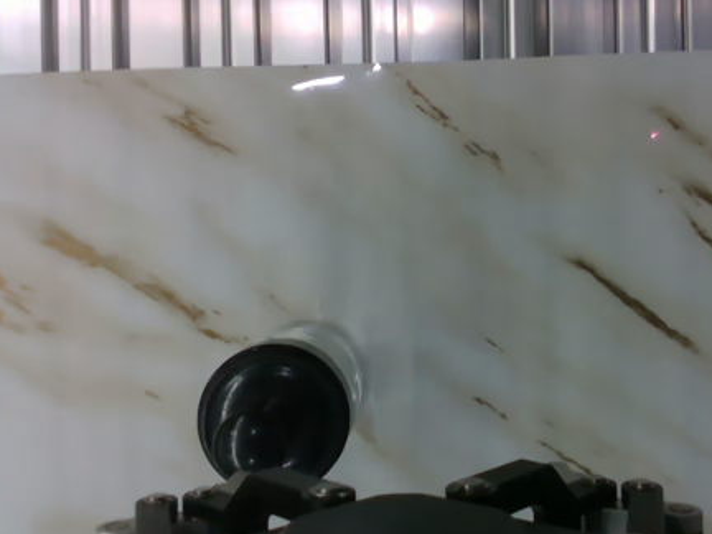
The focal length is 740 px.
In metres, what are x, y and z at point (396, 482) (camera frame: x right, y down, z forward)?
(0.023, 0.123, 0.427)

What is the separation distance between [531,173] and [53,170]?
0.272 meters

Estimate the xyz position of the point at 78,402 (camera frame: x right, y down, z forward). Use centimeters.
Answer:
(-15.6, 7.7, 43.7)

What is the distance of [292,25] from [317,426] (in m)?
0.239

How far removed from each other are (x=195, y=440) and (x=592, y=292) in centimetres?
24.2

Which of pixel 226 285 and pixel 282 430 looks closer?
pixel 282 430

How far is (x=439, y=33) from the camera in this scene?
1.401 feet

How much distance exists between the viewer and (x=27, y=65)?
44.0 centimetres

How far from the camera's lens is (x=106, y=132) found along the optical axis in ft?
1.430

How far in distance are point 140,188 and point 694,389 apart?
1.107ft

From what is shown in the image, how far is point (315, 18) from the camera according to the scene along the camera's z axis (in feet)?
1.414

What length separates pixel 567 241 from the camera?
420 mm

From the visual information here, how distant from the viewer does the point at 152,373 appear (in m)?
0.435

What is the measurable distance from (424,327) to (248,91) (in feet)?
0.552

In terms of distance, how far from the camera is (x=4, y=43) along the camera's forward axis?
440mm

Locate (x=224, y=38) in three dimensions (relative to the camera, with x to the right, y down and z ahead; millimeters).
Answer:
(-75, -131, 434)

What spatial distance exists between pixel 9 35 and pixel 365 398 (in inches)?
11.36

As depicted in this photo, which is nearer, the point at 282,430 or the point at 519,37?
the point at 282,430

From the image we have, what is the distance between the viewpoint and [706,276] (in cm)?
41.6

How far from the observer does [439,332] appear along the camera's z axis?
0.425m

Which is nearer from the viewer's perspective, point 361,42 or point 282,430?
point 282,430
